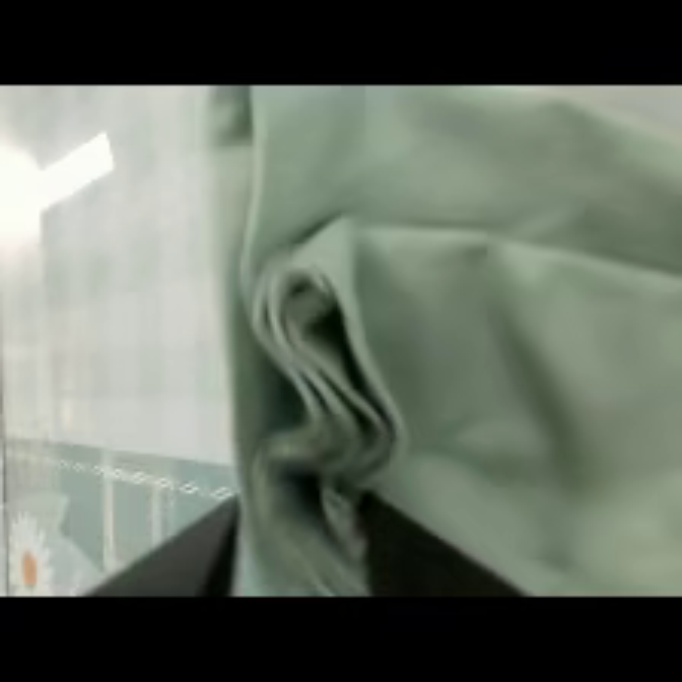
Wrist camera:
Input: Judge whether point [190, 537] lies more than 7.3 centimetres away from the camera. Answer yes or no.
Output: yes
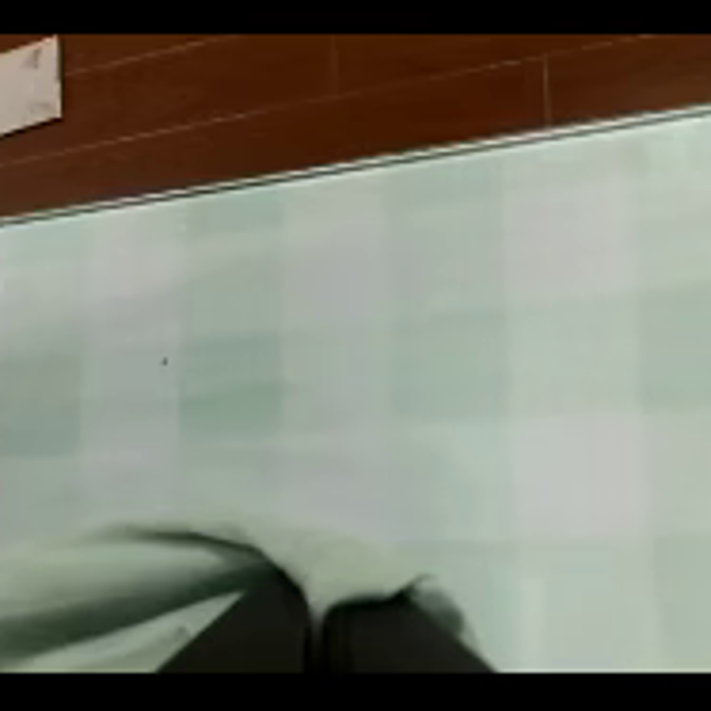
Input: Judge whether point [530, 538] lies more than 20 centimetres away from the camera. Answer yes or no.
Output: yes
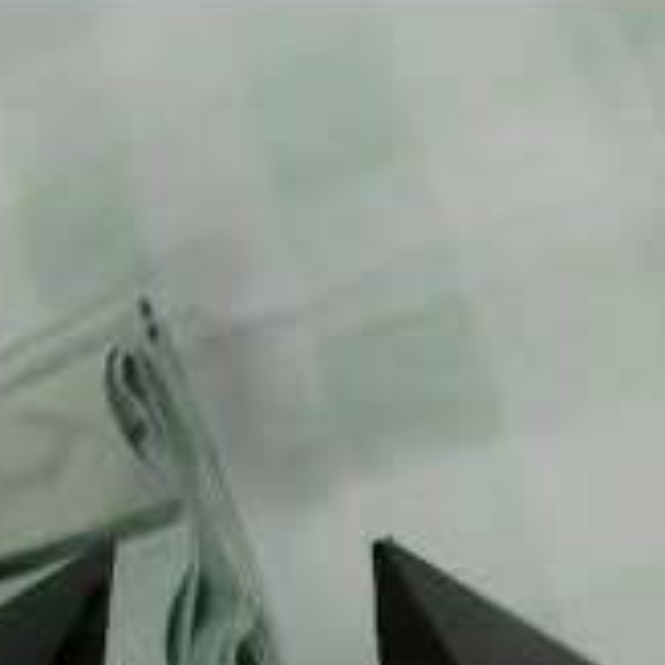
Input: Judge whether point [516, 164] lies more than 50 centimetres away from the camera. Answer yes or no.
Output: no
